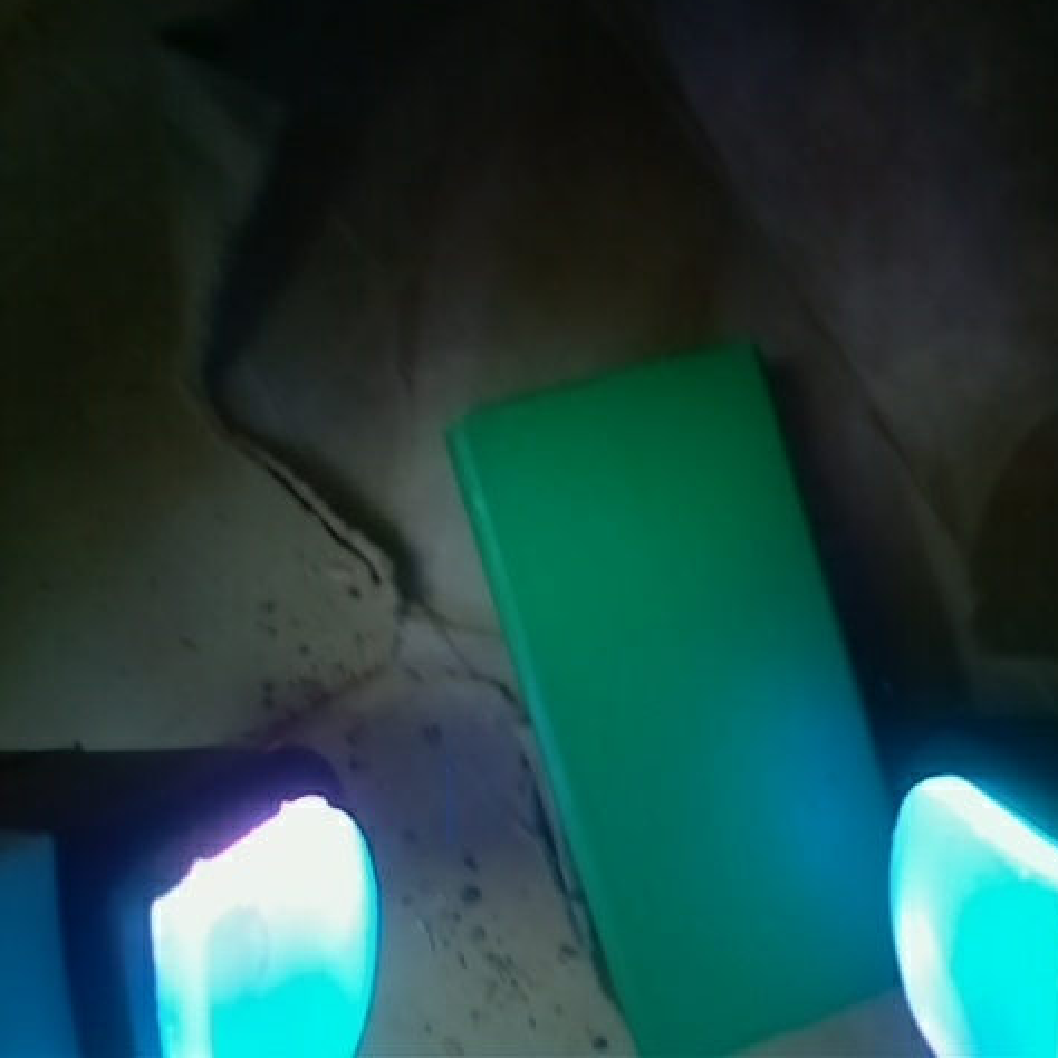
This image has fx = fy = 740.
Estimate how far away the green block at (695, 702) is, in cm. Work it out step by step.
Physical size ≈ 2.9 cm
Edge pixels: (541, 749), (845, 658)
Apparent size = √((845 − 541)² + (749 − 658)²) = 317 px
Distance from the camera = focal length × physical size / apparent size = 740 × 2.9 / 317 = 6.8 cm
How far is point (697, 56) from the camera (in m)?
0.085
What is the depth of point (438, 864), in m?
0.087
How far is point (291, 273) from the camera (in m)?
0.087
